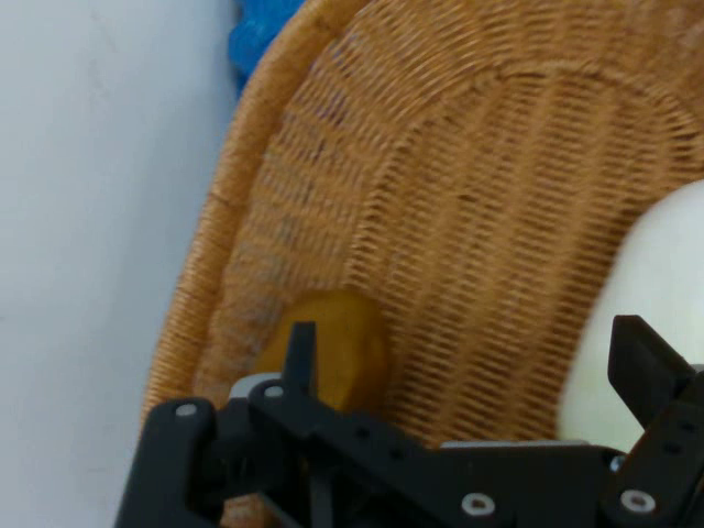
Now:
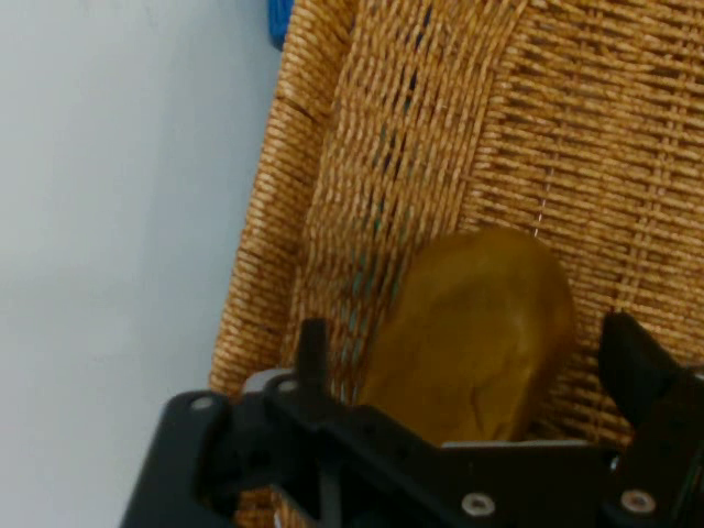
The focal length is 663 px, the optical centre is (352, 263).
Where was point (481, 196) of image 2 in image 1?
[351, 266]
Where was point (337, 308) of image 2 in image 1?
[245, 333]
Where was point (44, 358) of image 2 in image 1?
[33, 359]
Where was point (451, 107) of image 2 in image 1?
[335, 205]
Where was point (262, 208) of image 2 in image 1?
[193, 262]
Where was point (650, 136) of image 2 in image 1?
[455, 239]
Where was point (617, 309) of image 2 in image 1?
[426, 349]
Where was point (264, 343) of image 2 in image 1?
[189, 351]
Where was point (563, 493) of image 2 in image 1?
on the gripper
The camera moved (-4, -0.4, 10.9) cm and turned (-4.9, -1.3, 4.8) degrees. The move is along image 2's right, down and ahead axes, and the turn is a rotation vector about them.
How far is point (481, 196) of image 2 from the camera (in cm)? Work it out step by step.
In image 1: (351, 266)
Lens distortion: small
Without the rotation = (351, 266) rotated by (4.9, 1.3, -4.8) degrees = (364, 209)
Disparity in x = 364 − 481 = -117 px
Pixels from centre = 364 − 352 = 12 px
Depth = (focal length × move right − pixels from centre × move ahead) ÷ disparity = (663 × (-4) − 12 × 10.9) ÷ (-117) = (-2652 − 130.8) ÷ (-117) = -2782.8 ÷ (-117) = 23.8 cm
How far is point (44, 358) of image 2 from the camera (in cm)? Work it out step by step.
In image 1: (33, 359)
Lens distortion: small
Without the rotation = (33, 359) rotated by (4.9, 1.3, -4.8) degrees = (61, 326)
Disparity in y = 326 − 358 = -32 px
Pixels from centre = 326 − 263 = 63 px
Depth = (focal length × move down − pixels from centre × move ahead) ÷ disparity = (663 × (-0.4) − 63 × 10.9) ÷ (-32) = (-265.2 − 686.7) ÷ (-32) = -951.9 ÷ (-32) = 29.7 cm
